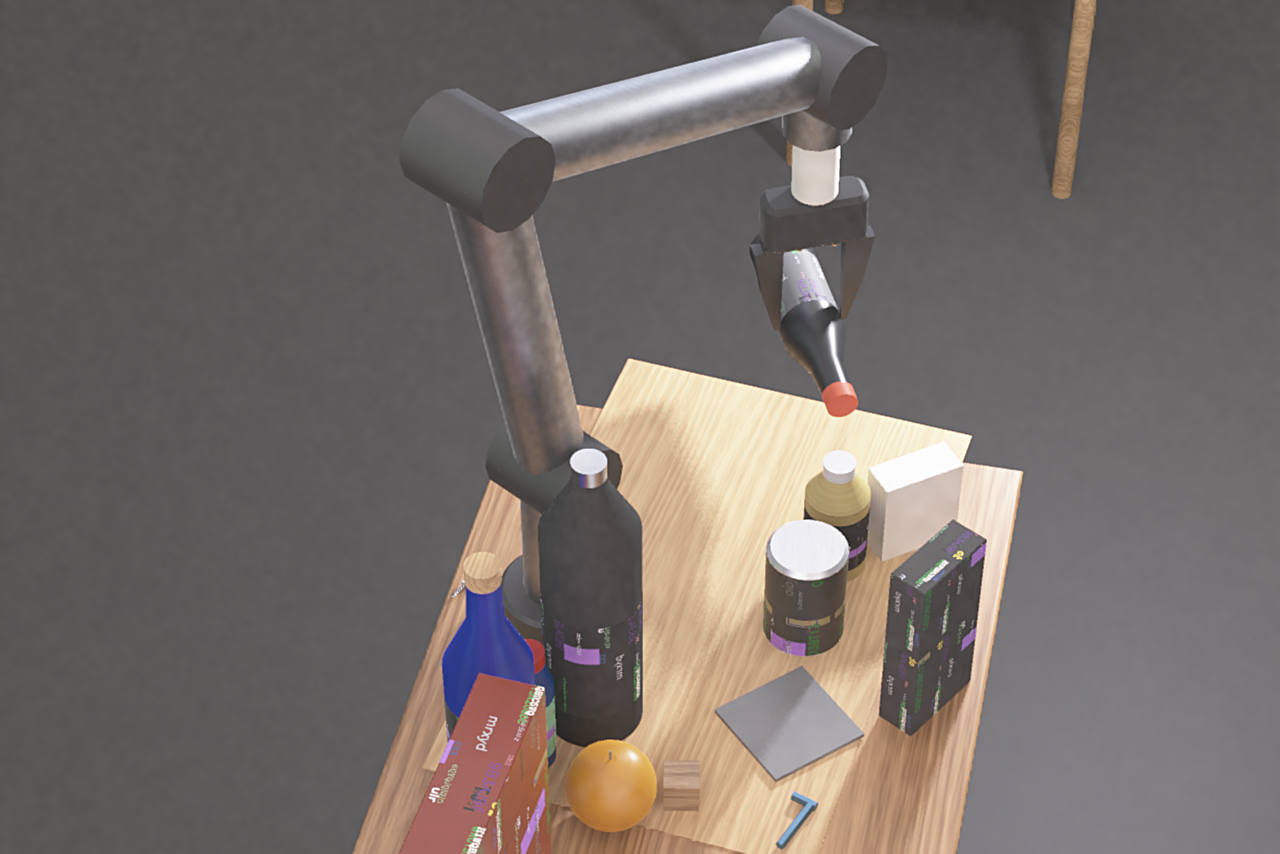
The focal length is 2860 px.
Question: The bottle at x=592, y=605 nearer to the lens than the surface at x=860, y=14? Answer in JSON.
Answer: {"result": true}

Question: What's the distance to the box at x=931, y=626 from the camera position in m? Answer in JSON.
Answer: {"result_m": 2.46}

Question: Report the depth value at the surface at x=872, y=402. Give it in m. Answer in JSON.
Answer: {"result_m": 3.74}

